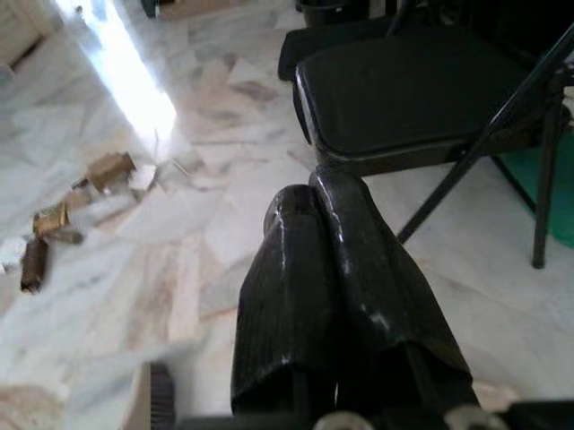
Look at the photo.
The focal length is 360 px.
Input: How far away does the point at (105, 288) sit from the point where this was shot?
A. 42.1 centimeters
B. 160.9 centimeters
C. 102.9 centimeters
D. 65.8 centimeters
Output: C.
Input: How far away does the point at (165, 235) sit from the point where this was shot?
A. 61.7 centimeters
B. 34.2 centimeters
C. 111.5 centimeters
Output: C.
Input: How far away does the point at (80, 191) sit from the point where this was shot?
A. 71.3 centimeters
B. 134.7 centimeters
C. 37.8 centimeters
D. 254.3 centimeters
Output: B.
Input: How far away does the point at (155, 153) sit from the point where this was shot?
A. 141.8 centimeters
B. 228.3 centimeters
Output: A.
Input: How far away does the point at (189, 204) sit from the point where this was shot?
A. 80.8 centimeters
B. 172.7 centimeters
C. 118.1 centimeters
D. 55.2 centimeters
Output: C.
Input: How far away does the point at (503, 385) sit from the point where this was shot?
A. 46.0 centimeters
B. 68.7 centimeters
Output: B.
